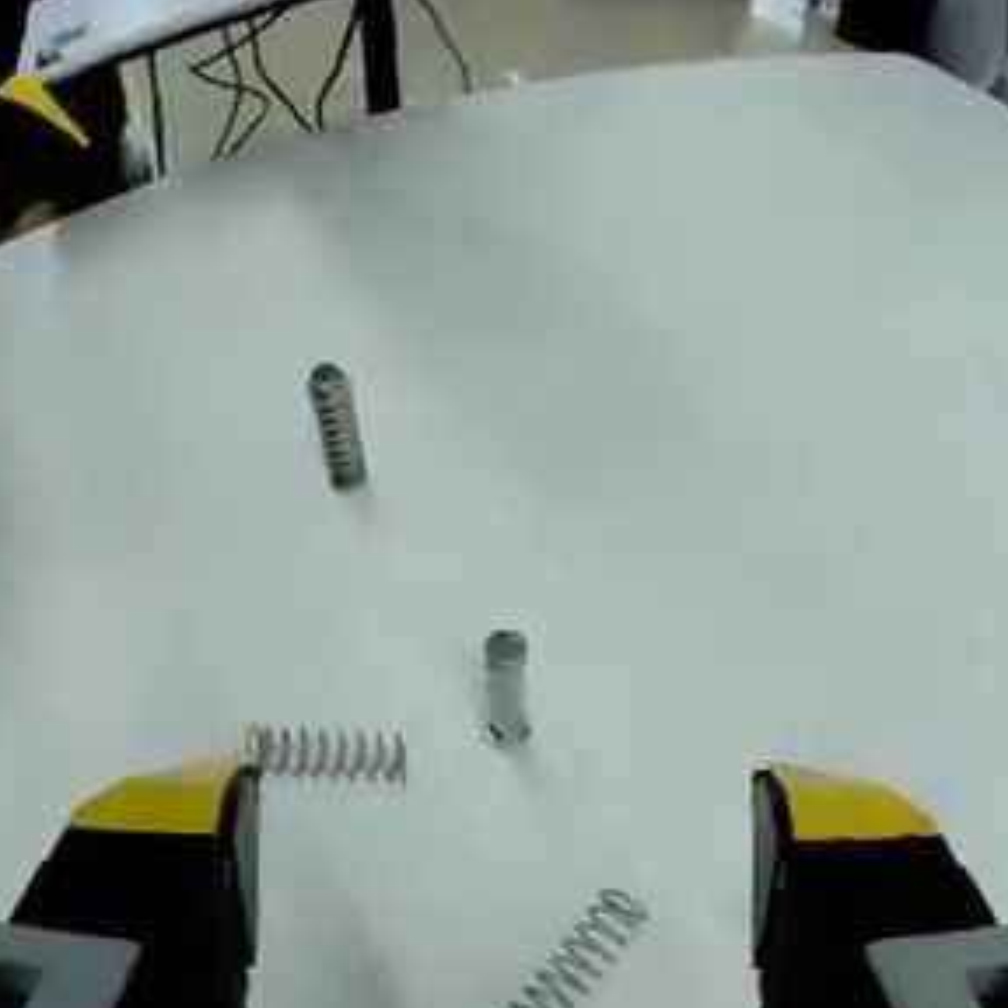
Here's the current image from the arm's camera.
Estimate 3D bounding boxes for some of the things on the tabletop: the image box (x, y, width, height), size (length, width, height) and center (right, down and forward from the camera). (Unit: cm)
1. metal spring: [308, 364, 60, 126], [1.6, 0.9, 5.6], [-6.3, -2.5, 28.1] cm

